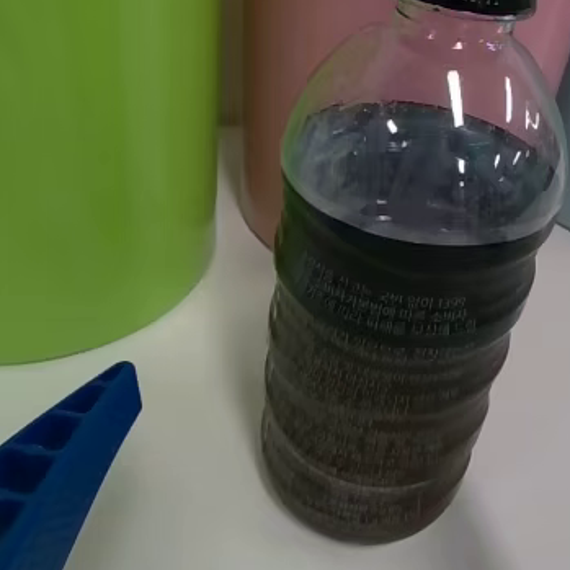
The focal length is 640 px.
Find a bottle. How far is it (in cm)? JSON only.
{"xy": [422, 185], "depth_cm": 13.0}
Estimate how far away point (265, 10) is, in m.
0.253
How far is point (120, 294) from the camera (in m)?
0.242
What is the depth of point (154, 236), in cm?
24.4
